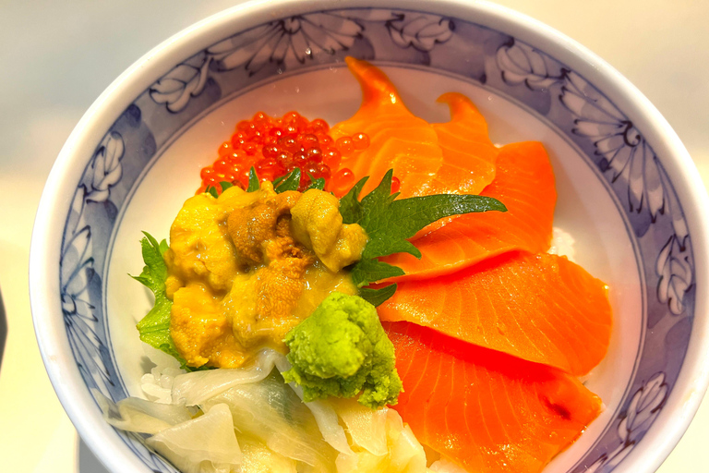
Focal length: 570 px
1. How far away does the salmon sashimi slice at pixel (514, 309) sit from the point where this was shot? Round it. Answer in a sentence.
In camera coordinates, the salmon sashimi slice at pixel (514, 309) has a depth of 14 cm.
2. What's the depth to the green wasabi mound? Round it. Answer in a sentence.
Seen from the camera, the green wasabi mound lies at a depth of 11 cm.
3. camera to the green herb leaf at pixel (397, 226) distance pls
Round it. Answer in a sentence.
The z-distance from the camera to the green herb leaf at pixel (397, 226) is 14 cm.
